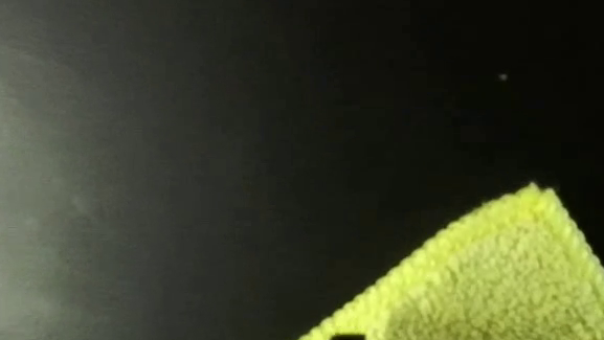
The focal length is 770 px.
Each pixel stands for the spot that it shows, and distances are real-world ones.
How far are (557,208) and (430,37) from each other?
1.81 inches

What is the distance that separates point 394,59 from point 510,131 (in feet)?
0.10

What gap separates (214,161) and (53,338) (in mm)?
58

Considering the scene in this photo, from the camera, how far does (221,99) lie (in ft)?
0.57

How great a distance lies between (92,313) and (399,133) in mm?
82

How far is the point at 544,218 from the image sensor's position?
163 mm

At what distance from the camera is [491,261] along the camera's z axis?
166mm

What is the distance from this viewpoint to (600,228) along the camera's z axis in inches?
6.34

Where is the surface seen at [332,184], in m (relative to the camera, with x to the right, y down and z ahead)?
(0.007, 0.003, 0.171)

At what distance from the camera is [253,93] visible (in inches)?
6.77

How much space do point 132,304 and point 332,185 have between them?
0.179ft

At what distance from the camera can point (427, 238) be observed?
169 millimetres

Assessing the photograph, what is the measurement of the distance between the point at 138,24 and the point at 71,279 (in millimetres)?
60

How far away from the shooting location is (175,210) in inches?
7.03

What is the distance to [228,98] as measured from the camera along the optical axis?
0.17 m

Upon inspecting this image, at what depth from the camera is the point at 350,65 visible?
16.7cm

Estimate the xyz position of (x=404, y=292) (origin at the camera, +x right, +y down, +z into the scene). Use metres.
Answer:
(0.023, 0.027, 0.170)

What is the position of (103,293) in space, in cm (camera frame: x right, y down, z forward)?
(-4.5, 2.9, 18.4)
